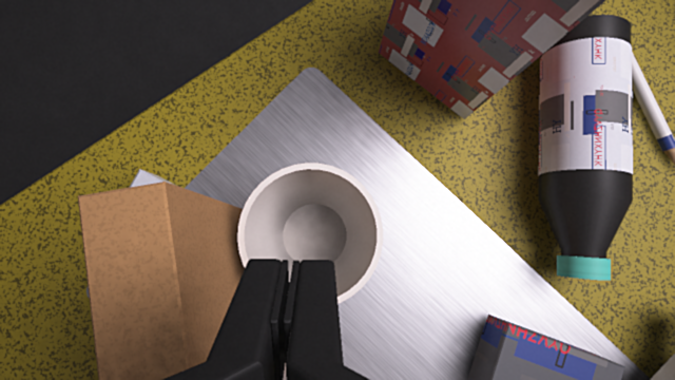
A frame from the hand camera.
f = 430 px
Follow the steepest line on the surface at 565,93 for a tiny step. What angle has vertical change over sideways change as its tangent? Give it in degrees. 53 deg
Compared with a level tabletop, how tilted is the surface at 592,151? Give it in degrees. 21 deg
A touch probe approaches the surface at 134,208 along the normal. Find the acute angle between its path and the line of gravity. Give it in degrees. 0 deg
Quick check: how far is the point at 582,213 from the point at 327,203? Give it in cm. 15.7 cm
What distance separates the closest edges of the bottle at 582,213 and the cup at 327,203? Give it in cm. 12.2 cm
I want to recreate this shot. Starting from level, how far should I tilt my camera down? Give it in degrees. 83 deg
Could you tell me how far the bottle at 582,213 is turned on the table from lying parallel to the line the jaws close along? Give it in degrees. 87 deg
